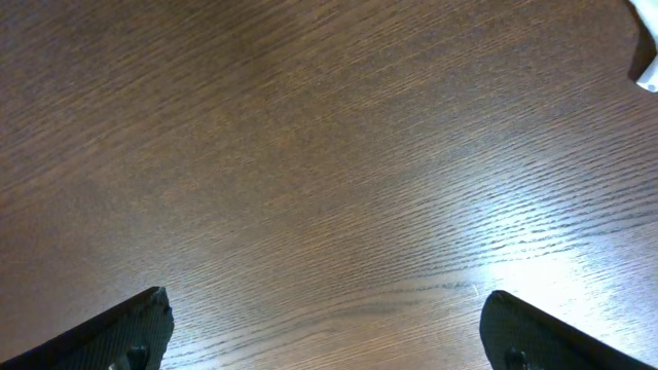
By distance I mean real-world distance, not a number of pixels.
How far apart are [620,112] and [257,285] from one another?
0.241 m

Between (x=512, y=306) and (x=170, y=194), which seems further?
(x=170, y=194)

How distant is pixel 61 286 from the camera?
0.787 ft

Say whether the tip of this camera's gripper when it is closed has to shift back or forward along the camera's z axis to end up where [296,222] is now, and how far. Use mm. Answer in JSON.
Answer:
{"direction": "forward", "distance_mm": 119}

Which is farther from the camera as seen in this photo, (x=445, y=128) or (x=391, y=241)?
(x=391, y=241)

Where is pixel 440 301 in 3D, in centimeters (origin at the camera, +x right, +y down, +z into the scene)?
(7.8, 8.1, 22.7)

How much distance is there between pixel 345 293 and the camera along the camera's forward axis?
0.229m

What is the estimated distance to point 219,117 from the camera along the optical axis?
0.194 m

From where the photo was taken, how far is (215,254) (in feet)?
0.735

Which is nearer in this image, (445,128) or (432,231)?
(445,128)

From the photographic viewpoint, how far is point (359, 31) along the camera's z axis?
6.89 inches

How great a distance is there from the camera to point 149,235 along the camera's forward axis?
22.2cm

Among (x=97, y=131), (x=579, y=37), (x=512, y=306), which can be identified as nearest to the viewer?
(x=512, y=306)

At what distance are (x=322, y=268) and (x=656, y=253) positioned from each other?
0.691 ft

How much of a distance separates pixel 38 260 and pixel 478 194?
0.301m

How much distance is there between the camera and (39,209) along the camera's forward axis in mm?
220

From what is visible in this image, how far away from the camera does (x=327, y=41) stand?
6.99 inches

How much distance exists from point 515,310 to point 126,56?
215 millimetres

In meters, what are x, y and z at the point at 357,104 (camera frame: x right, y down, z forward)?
(0.018, -0.045, 0.187)

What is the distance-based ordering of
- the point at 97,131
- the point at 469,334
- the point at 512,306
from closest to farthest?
the point at 512,306, the point at 97,131, the point at 469,334

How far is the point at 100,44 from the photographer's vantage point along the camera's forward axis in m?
0.184

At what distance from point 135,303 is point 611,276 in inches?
10.62

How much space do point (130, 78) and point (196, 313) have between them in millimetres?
164

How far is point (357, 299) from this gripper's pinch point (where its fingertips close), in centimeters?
14.4

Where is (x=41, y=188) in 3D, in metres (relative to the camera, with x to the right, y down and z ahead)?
(-0.185, 0.003, 0.215)

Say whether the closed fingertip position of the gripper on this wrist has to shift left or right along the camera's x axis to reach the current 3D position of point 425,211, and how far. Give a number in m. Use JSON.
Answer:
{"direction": "right", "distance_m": 0.061}

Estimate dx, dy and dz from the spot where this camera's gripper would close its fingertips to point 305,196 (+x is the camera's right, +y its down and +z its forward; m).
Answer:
(-0.012, -0.027, 0.112)
